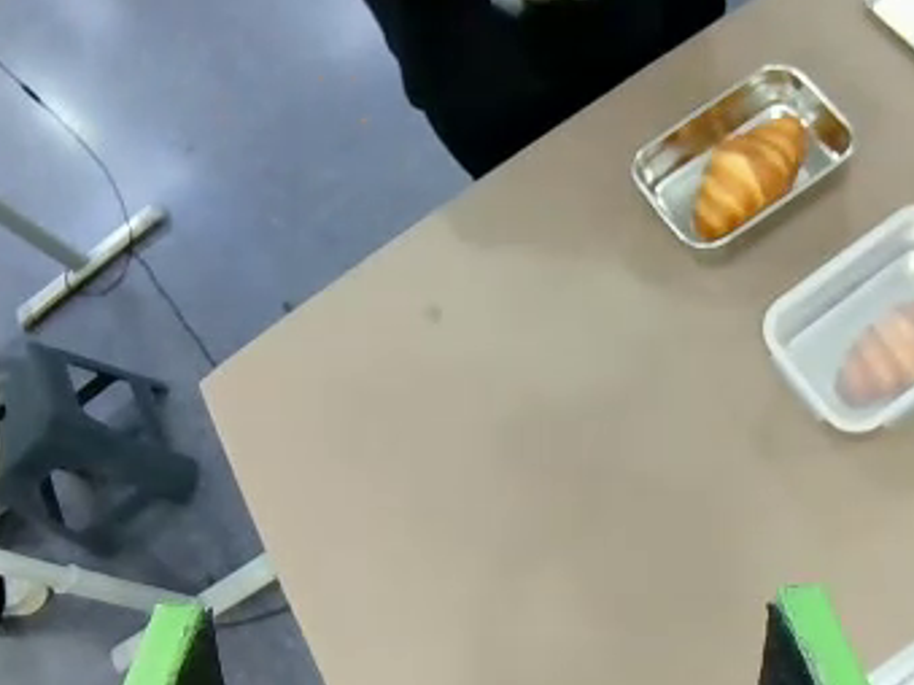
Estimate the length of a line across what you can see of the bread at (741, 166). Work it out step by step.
Actual span ≈ 6.5 cm
Edge pixels: (725, 144), (767, 203)
Apparent span = √((767 - 725)² + (203 - 144)²) = 72 px
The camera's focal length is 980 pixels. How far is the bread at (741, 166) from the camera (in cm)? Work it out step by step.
Depth = focal length · actual span / apparent span = 980 · 6.5 / 72 = 88.5 cm
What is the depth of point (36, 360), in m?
1.808
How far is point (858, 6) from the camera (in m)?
0.916
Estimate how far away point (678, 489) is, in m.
0.806
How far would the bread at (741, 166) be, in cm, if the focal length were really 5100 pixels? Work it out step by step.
Depth = focal length · actual span / apparent span = 5100 · 6.5 / 72 = 460.4 cm
